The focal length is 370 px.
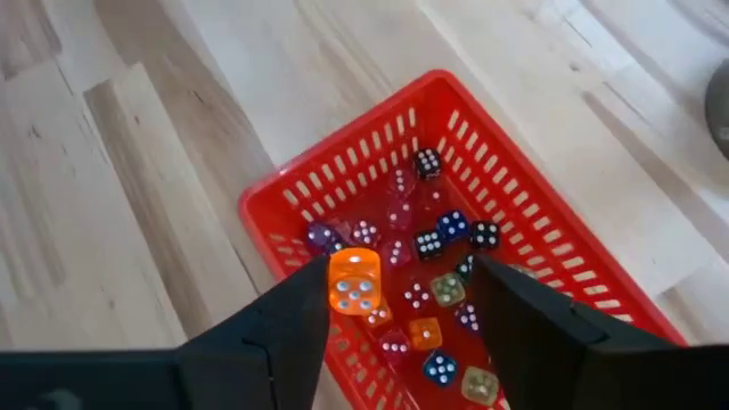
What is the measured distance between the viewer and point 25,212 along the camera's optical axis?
0.741ft

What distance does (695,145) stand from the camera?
209 millimetres

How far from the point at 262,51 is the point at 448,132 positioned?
0.468 feet

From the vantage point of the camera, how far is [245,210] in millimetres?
157

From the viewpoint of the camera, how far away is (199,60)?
24.6cm

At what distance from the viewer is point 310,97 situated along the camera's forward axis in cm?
23.4

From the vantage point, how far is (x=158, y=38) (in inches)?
9.99

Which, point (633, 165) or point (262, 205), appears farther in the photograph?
point (633, 165)

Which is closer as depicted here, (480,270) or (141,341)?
(480,270)

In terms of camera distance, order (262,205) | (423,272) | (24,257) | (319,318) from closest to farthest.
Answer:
(319,318), (262,205), (423,272), (24,257)

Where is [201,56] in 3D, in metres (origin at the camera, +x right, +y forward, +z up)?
(-0.116, 0.247, 0.100)

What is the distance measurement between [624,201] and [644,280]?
4.4 cm

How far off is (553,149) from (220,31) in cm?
23.0

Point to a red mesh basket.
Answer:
(341, 171)

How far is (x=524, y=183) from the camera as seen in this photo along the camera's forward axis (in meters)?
0.159

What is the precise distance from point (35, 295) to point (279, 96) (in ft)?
0.607

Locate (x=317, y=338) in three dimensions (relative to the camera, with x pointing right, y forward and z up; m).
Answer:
(-0.013, 0.086, -0.032)

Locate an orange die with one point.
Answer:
[355,279]

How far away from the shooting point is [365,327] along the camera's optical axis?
0.190 metres
